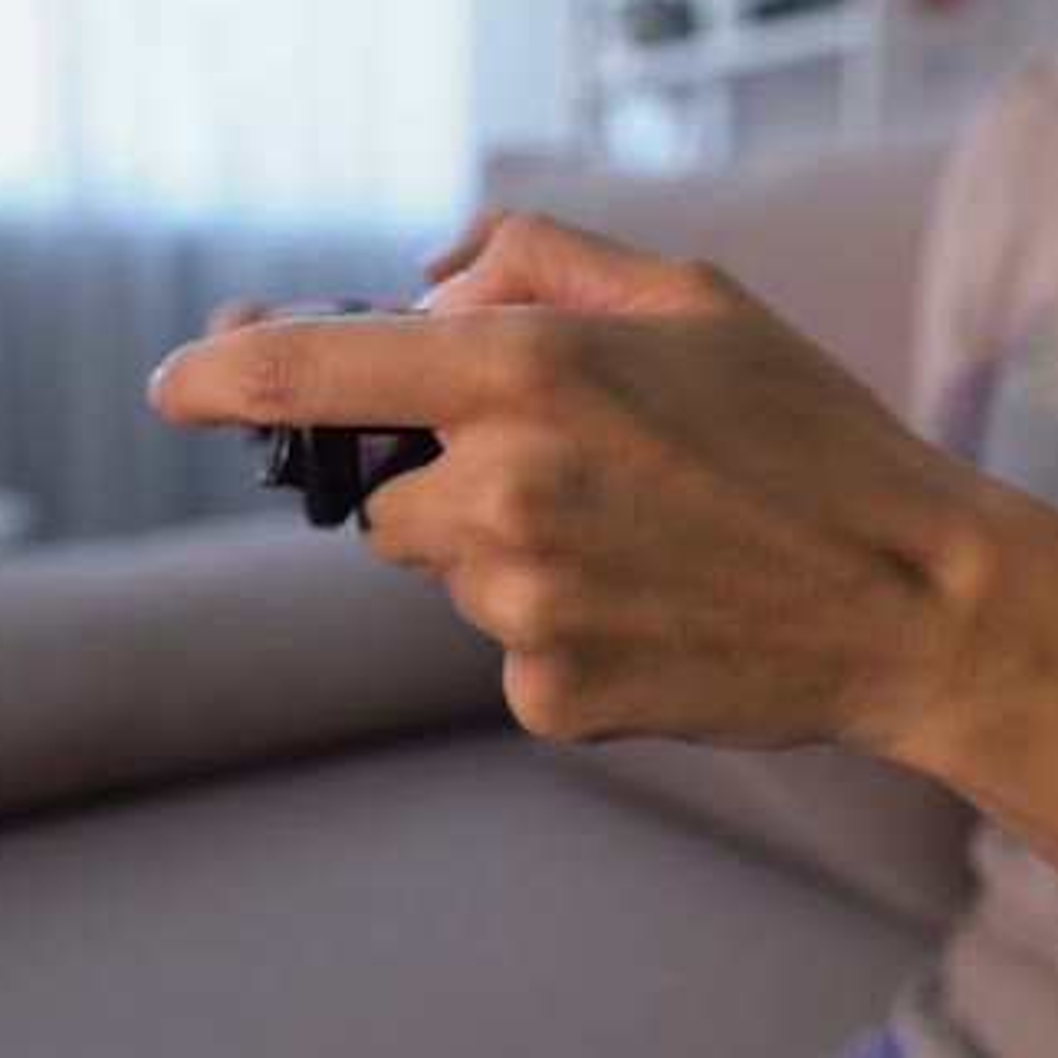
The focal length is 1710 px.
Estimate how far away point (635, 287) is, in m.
0.367
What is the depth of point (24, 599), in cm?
77.0
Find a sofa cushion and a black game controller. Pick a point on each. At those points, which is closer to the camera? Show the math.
Sofa cushion: at (70, 675), depth ≈ 75.1 cm
Black game controller: at (340, 458), depth ≈ 36.5 cm
Depths: 36.5 < 75.1
Answer: black game controller
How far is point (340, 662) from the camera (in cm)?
82.8
